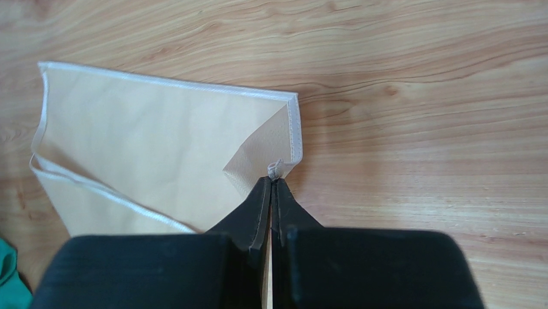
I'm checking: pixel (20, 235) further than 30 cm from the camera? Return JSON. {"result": true}
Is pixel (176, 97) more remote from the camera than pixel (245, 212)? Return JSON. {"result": true}
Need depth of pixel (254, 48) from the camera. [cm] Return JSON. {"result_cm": 25.3}
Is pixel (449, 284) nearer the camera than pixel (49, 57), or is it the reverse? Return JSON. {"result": "pixel (449, 284)"}
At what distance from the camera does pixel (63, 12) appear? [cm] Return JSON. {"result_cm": 34.5}
